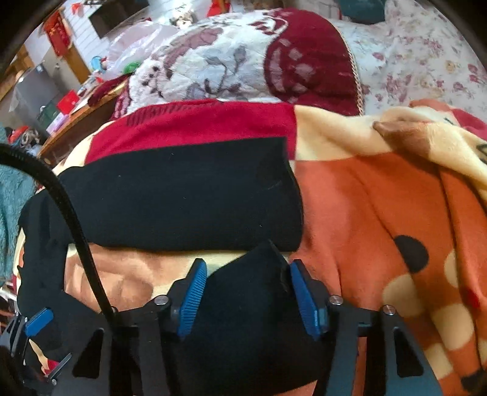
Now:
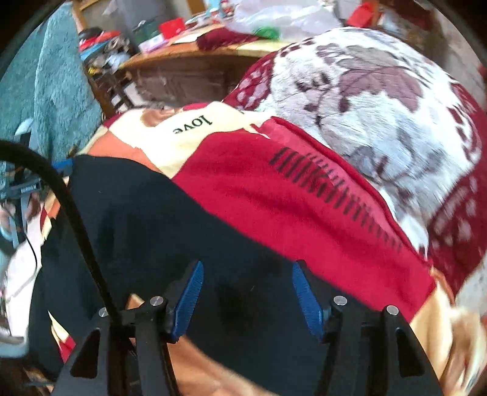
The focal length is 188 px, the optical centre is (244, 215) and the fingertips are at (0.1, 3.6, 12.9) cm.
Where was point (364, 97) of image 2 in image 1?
[178, 60]
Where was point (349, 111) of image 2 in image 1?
[173, 74]
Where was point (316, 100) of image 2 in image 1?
[154, 84]
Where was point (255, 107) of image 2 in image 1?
[125, 114]
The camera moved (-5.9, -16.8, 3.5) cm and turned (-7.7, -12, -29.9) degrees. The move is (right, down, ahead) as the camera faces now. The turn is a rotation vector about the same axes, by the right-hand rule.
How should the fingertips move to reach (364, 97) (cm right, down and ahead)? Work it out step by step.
Match in image 1: (178, 60)
Lens distortion: too large to triangulate
Depth by eye ≈ 16.1 cm
Right of the camera ≈ 14.8 cm
Down from the camera ≈ -14.6 cm
Offset = (right, down, depth) - fingertips = (14.8, -14.6, 16.1) - (0.1, 3.6, 12.9) = (14.7, -18.2, 3.2) cm
Between the fingers? no
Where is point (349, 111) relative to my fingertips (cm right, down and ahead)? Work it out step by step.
Match in image 1: (173, 74)
Lens distortion: too large to triangulate
Depth by eye ≈ 18.0 cm
Right of the camera ≈ 13.0 cm
Down from the camera ≈ -12.9 cm
Offset = (right, down, depth) - fingertips = (13.0, -12.9, 18.0) - (0.1, 3.6, 12.9) = (12.9, -16.5, 5.1) cm
Between the fingers? no
